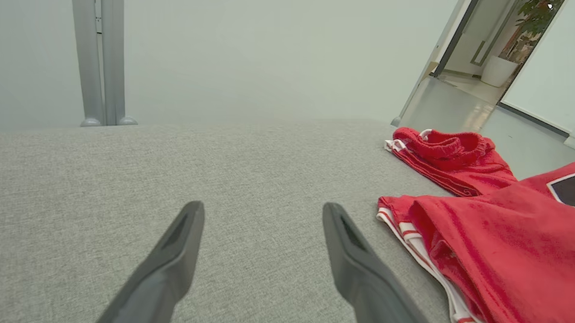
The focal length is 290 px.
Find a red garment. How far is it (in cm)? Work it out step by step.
Position in the image: (457, 159)
Edge pixels: (400, 159), (509, 167)
Span in pixels = sqrt((509 - 400)**2 + (167 - 159)**2) = 109 px
True span ~ 16.2 cm
Depth = focal length * true span / span in pixels = 290 * 16.2 / 109 = 43.1 cm
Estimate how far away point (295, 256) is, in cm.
22.0
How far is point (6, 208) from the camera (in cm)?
19.4
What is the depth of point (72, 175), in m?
0.237
